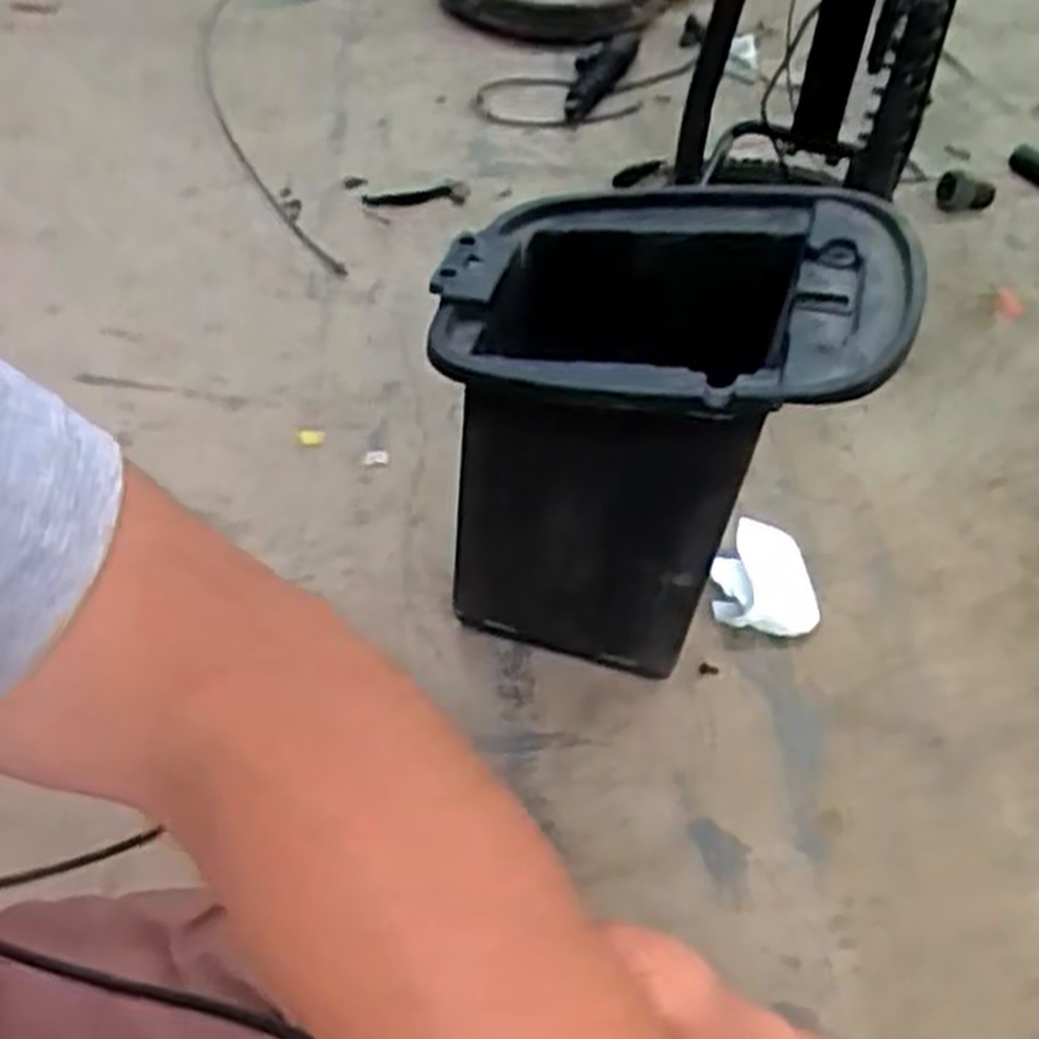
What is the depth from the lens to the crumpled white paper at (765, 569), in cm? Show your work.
Opposite edges: (765, 523), (765, 634)
True size across the view ~ 9.7 cm
Apparent size = 634 - 523 = 111 px
Focal length ~ 1100 px
Depth = focal length * true size / apparent size = 1100 * 9.7 / 111 = 96.1 cm
